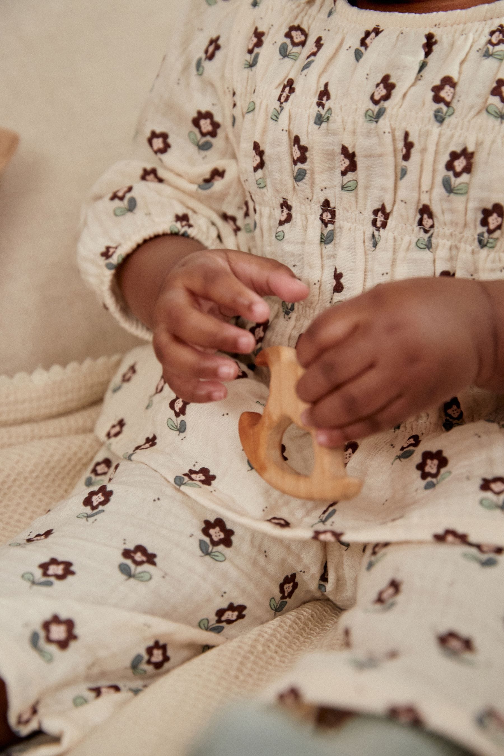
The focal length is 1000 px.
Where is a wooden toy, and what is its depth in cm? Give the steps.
Location: (273, 432)
Edge pixels: (258, 355), (317, 499)
Apparent size = √((317 - 258)² + (499 - 355)²) = 156 px
True size ≈ 6.0 cm
Depth = focal length × true size / apparent size = 1000 × 6.0 / 156 = 38.5 cm
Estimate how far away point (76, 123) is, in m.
0.56
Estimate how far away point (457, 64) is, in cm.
41.3
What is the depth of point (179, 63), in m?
0.50
